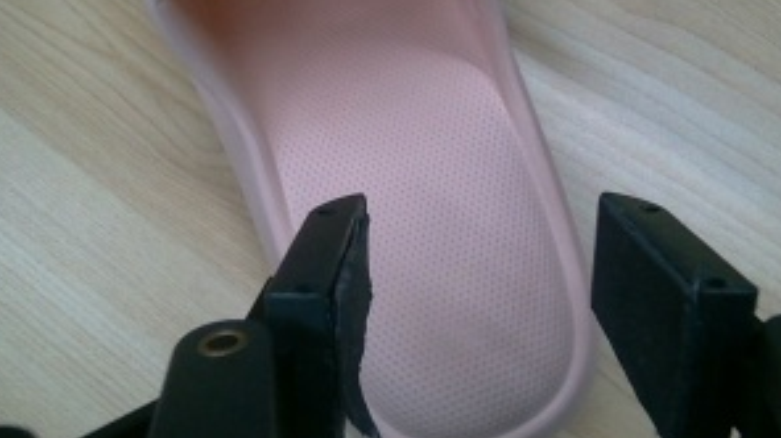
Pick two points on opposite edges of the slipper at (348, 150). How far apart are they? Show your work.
Physical span ~ 8.7 cm
Edges: (247, 199), (515, 70)
Apparent span = sqrt((515 - 247)**2 + (199 - 70)**2) = 297 px
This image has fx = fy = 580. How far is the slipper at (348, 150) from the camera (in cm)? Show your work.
Distance = focal length * physical span / apparent span = 580 * 8.7 / 297 = 17.0 cm
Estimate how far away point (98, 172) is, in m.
0.195
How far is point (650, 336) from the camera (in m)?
0.083
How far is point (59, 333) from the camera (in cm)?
18.4
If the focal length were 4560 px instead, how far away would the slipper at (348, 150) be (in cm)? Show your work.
Distance = focal length * physical span / apparent span = 4560 * 8.7 / 297 = 133.6 cm
